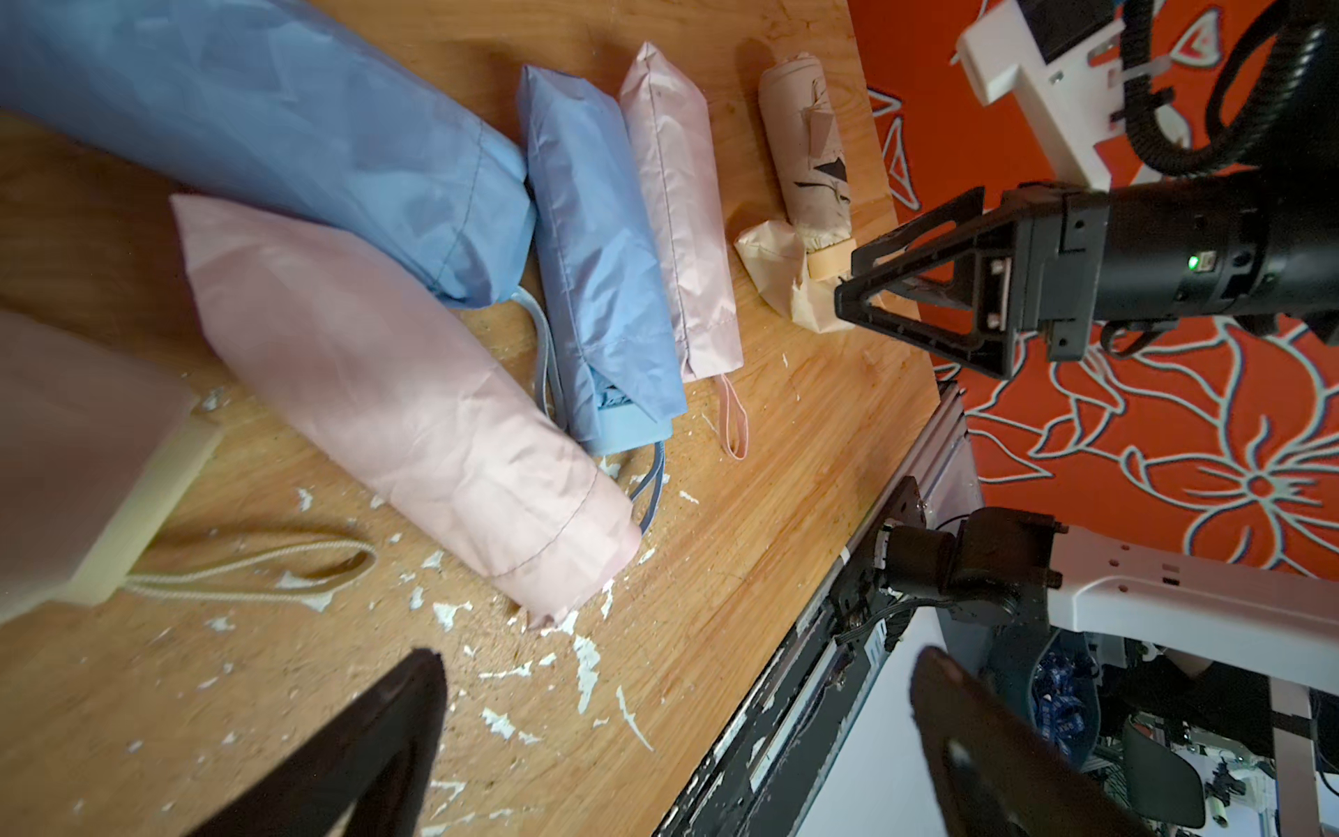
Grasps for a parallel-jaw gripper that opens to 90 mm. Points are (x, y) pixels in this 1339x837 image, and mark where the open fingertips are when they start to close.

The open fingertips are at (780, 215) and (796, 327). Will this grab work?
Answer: Yes

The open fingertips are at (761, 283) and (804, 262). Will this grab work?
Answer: Yes

